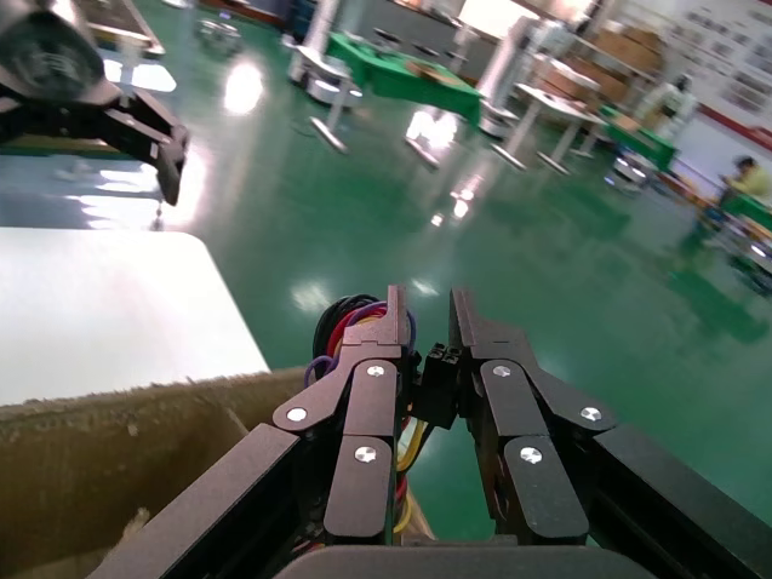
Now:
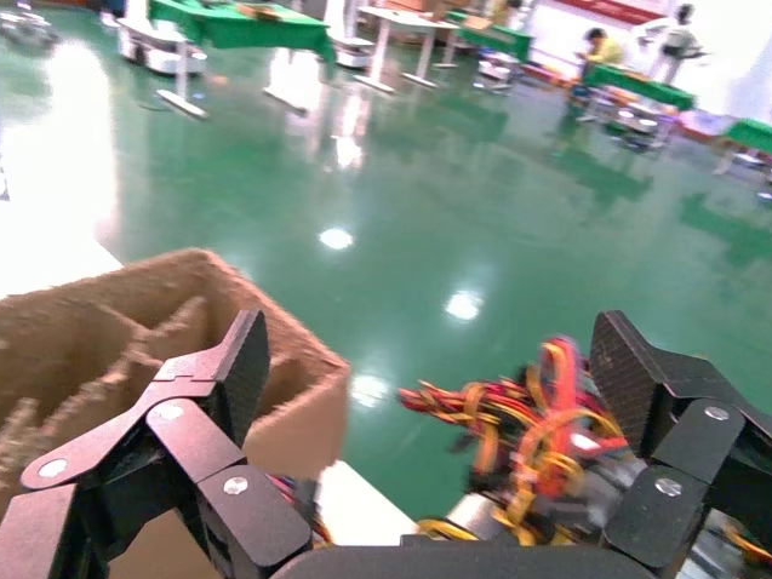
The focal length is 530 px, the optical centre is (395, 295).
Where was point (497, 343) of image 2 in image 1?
hidden
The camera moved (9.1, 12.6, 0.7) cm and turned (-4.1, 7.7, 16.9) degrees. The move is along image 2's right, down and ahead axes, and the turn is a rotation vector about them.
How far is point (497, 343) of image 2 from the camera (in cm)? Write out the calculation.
In image 1: hidden, so can't triangulate
Depth ~ 211.3 cm
